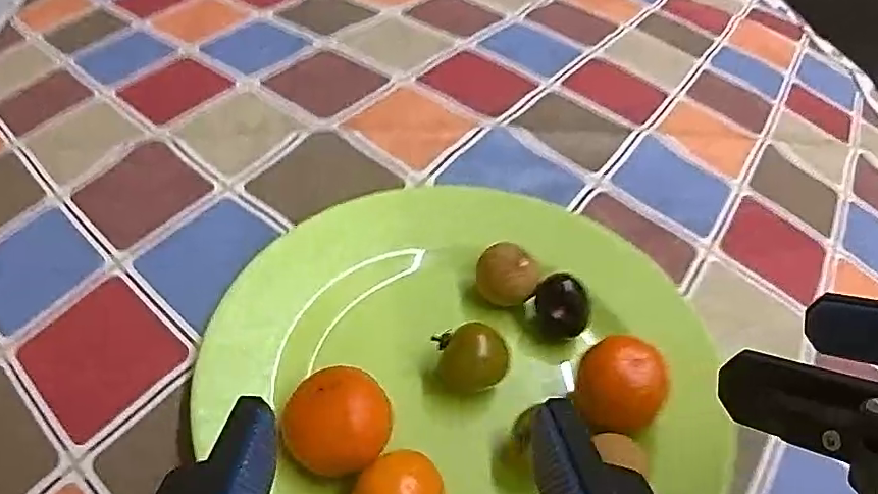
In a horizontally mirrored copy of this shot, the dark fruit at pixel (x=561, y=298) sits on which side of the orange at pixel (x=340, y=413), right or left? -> left
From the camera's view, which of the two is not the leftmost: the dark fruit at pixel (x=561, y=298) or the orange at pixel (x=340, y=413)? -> the dark fruit
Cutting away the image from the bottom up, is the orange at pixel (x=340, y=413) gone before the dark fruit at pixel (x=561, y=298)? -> yes
